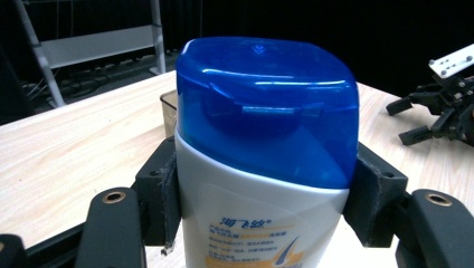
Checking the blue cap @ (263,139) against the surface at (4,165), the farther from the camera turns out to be the surface at (4,165).
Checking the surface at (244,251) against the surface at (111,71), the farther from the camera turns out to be the surface at (111,71).
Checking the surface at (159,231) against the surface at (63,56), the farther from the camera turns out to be the surface at (63,56).
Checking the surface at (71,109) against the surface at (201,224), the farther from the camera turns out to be the surface at (71,109).
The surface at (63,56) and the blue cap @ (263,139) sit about 1.706 m from each other.
